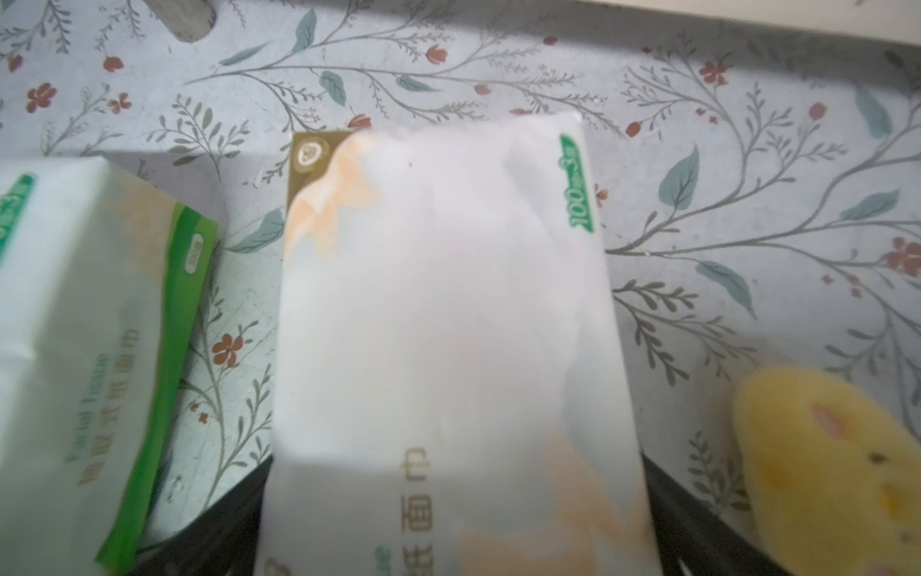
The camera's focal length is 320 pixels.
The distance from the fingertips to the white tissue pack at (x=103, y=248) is 12.7 cm.
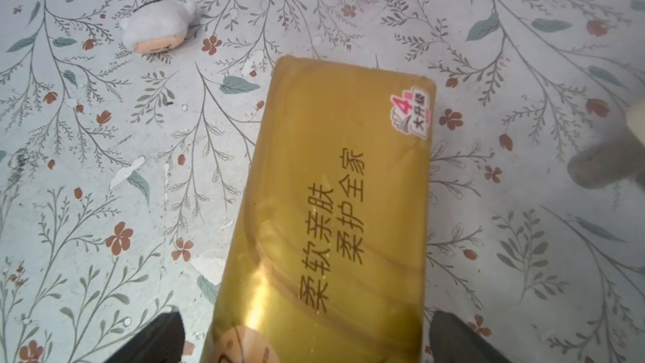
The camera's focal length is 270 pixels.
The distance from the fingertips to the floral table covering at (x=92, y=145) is 21.9 cm.
